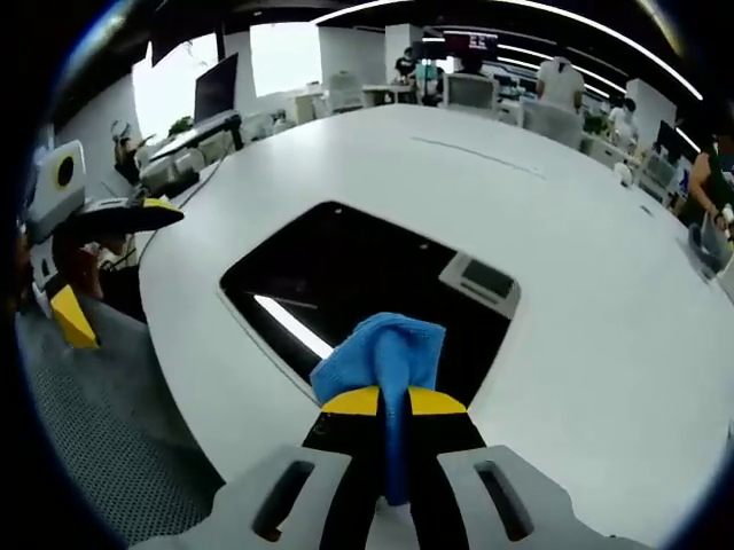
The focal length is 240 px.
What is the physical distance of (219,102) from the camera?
1.669 feet

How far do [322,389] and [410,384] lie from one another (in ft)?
0.15

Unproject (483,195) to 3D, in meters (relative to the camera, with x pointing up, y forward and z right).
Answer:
(0.114, 0.288, 0.135)

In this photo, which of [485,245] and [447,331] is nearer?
[447,331]

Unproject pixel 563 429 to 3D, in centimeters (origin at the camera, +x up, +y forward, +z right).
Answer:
(-9.7, 10.2, 11.9)

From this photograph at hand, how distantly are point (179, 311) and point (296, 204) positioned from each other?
0.617 ft

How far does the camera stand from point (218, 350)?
0.15 metres

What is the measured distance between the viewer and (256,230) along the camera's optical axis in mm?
248

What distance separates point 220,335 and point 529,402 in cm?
22.8

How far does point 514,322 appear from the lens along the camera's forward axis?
0.16m

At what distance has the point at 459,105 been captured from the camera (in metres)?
1.56

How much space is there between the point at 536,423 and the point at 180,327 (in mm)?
288

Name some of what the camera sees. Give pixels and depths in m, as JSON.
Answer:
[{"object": "blue cloth", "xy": [384, 354], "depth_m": 0.117}]

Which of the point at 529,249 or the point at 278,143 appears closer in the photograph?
the point at 529,249

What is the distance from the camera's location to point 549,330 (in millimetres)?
153

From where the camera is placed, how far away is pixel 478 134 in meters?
0.55

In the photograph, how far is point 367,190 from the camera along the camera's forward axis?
294 millimetres

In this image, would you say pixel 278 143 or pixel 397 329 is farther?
pixel 278 143
